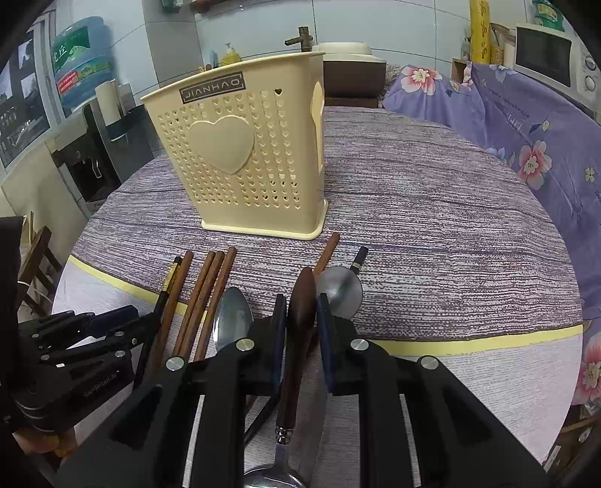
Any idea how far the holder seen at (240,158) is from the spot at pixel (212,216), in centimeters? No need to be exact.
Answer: 9
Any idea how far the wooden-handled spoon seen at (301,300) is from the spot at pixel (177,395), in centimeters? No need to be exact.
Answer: 7
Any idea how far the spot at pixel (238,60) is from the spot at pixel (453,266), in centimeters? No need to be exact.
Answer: 121
